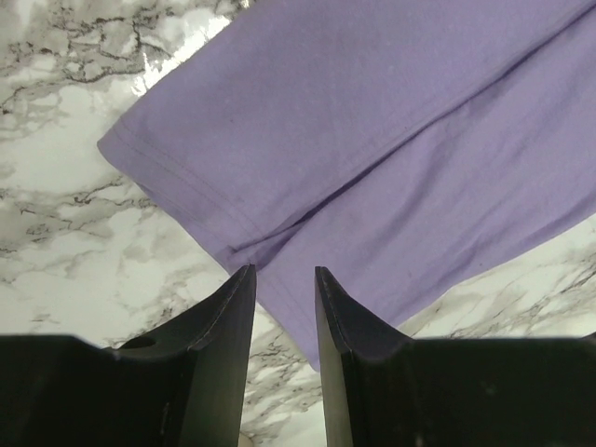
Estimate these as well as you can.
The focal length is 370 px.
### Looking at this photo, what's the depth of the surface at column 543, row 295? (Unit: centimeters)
The depth is 28.9 cm.

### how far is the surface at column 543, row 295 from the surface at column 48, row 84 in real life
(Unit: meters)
The distance is about 0.363 m.

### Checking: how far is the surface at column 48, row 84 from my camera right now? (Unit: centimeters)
It's 18.4 cm away.

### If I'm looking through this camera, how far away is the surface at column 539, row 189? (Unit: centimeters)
It's 24.0 cm away.

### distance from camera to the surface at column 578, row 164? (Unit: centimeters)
Close to 23.4 cm.

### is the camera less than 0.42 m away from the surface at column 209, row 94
yes

